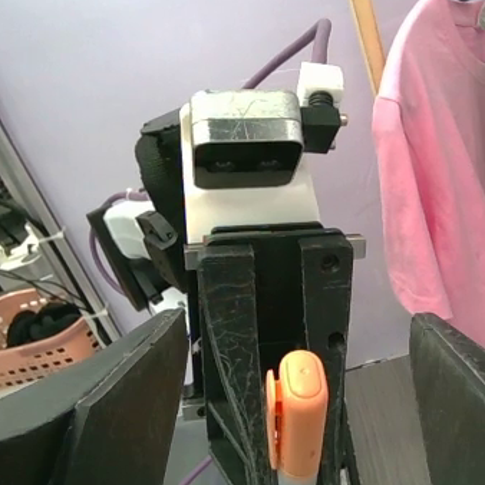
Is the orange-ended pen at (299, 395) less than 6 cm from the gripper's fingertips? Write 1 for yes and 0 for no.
1

